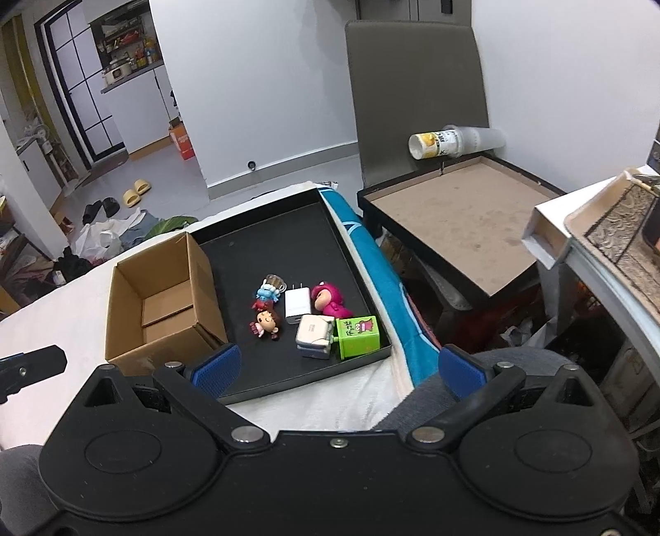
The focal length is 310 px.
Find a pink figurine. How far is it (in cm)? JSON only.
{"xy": [327, 300], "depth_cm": 42.2}
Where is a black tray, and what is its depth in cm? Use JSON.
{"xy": [272, 243], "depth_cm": 55.3}
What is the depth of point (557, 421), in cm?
5.0
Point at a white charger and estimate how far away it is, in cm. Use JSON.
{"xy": [297, 305], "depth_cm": 43.6}
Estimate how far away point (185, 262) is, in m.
0.482
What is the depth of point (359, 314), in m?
0.436
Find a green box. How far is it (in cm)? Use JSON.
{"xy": [357, 336], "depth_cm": 36.1}
